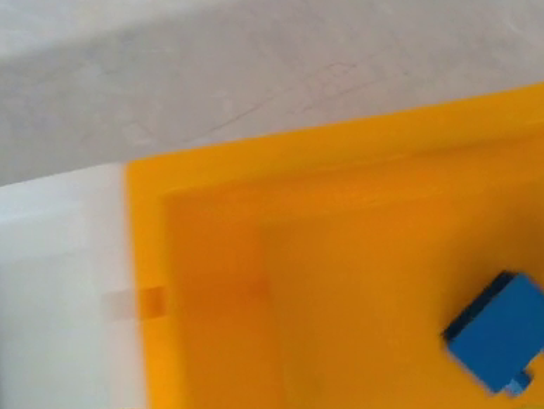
distance from camera to the spot at pixel 404,326? Answer in cm. Digits only.
18.6
I'm checking: the spot at pixel 502,6 further than 8 cm from the camera? Answer yes or no.
yes
Please tell me the depth of the adjoining white bin at pixel 17,228 as seen from the camera. Answer in cm. Digits only.
16.3
which is deeper the spot at pixel 222,328 or the spot at pixel 359,137
spot at pixel 222,328
Seen from the camera, which is farther off, the spot at pixel 287,80 or the spot at pixel 432,182?
spot at pixel 287,80
Determine whether the spot at pixel 508,305 is located at a distance greater than 8 cm from the camera. Answer yes or no.
yes
